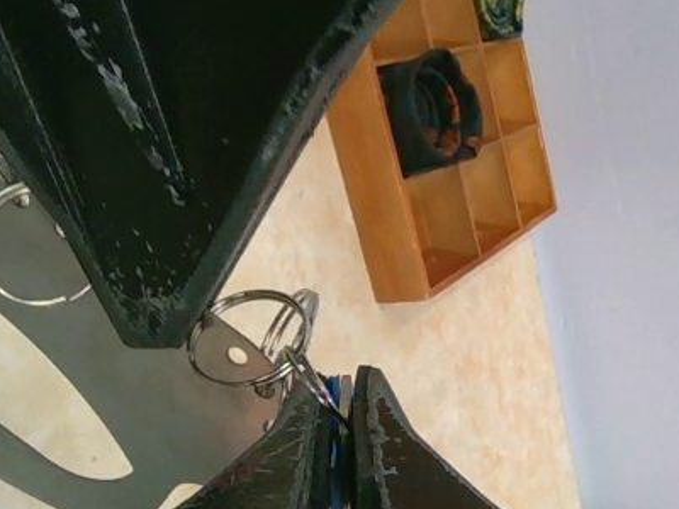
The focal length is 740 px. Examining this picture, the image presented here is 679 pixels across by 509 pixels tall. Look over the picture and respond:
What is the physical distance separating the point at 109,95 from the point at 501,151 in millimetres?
575

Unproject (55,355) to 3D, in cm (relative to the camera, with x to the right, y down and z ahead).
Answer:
(-14.1, 5.0, 36.7)

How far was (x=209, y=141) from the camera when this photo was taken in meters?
0.11

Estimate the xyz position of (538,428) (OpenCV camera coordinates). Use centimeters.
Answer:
(21.4, 18.6, 77.3)

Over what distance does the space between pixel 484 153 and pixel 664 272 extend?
0.25m

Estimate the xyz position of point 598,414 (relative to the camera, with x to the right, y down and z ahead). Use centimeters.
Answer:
(29.9, 18.5, 83.1)

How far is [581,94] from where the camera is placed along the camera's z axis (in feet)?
2.43

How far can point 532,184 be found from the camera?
28.22 inches

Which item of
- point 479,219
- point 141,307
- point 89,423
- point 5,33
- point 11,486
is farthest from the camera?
point 479,219

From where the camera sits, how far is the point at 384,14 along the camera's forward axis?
89 millimetres

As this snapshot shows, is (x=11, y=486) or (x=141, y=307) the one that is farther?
(x=11, y=486)

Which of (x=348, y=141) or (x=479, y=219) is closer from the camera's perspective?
(x=348, y=141)

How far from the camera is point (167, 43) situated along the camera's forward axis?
103 millimetres

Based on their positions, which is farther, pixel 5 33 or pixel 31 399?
pixel 31 399

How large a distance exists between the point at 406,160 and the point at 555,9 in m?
0.32

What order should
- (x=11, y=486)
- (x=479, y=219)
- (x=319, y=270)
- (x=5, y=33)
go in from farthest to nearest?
(x=479, y=219), (x=319, y=270), (x=11, y=486), (x=5, y=33)

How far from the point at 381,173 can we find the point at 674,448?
502 mm

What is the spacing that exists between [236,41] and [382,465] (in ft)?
0.19

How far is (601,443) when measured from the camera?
83.9cm

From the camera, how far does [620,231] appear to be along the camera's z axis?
75.5 centimetres

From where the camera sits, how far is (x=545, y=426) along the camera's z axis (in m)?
0.79

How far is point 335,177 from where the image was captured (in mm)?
546

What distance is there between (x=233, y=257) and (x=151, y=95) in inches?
1.16
